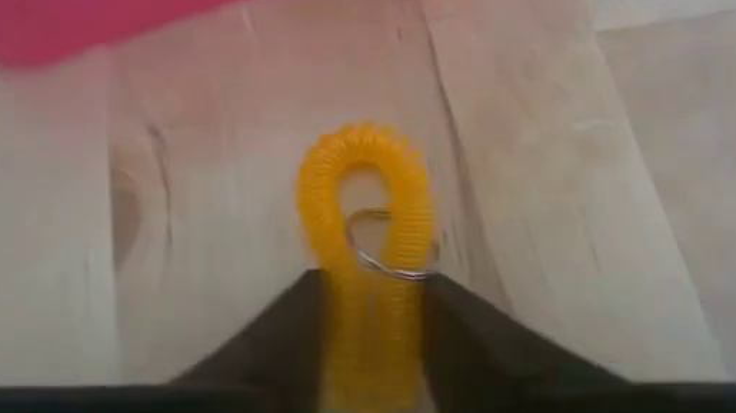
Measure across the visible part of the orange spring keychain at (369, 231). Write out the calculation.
True size ≈ 6.9 cm
Edge pixels: (354, 126), (395, 412)
Size in the image = √((395 - 354)² + (412 - 126)²) = 289 px
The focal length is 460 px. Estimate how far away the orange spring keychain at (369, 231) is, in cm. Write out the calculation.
Distance from the camera = focal length × true size / size in the image = 460 × 6.9 / 289 = 11.0 cm
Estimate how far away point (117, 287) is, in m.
0.11
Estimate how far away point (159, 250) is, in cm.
11.6
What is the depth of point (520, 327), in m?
0.07
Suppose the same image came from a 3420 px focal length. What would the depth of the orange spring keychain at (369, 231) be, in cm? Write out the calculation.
Distance from the camera = focal length × true size / size in the image = 3420 × 6.9 / 289 = 81.7 cm
